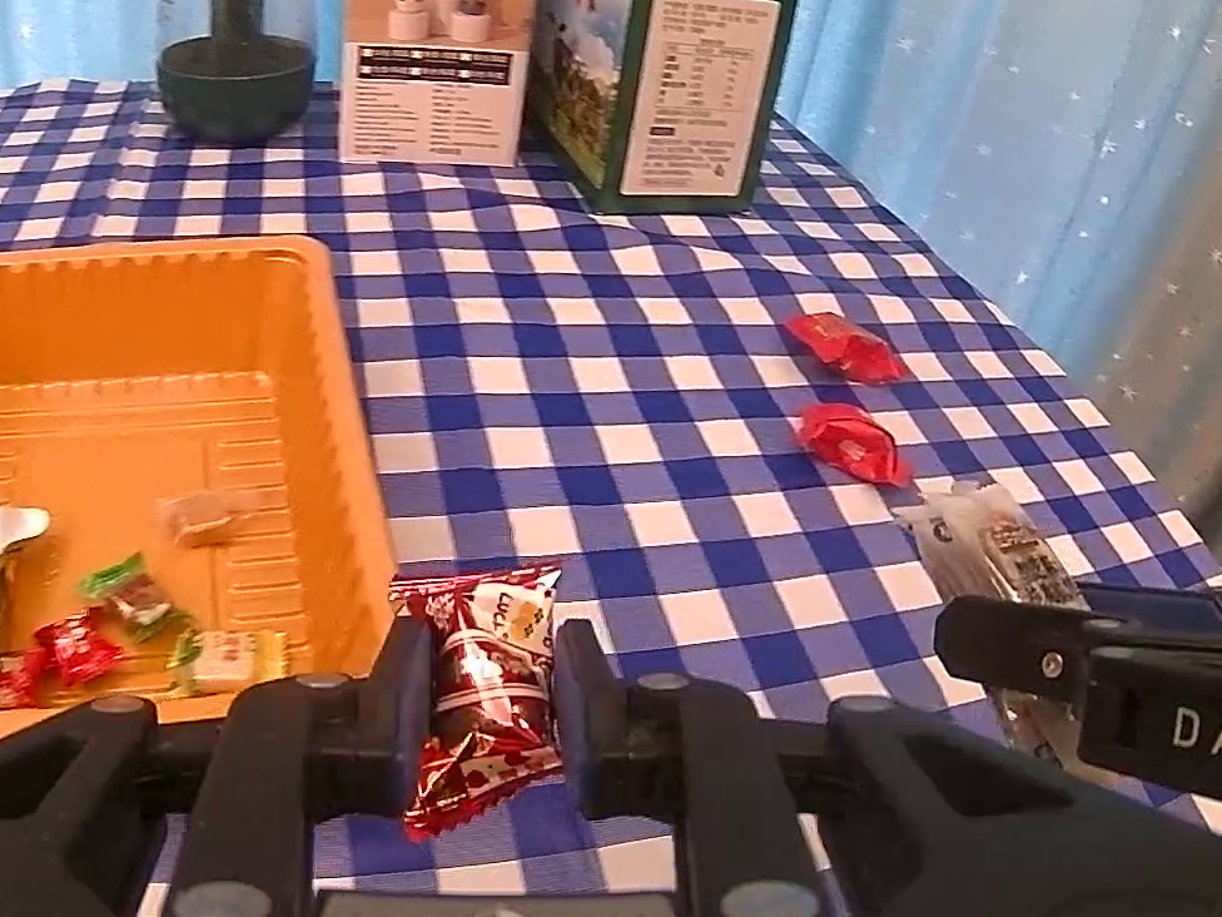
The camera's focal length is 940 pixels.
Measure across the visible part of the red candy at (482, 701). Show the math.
Physical size ~ 3.7 cm
Opposite edges: (474, 575), (490, 807)
Size in pixels = sqrt((490 - 474)**2 + (807 - 575)**2) = 233 px
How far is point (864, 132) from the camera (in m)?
0.97
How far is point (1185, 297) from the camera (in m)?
1.06
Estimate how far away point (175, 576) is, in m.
0.37
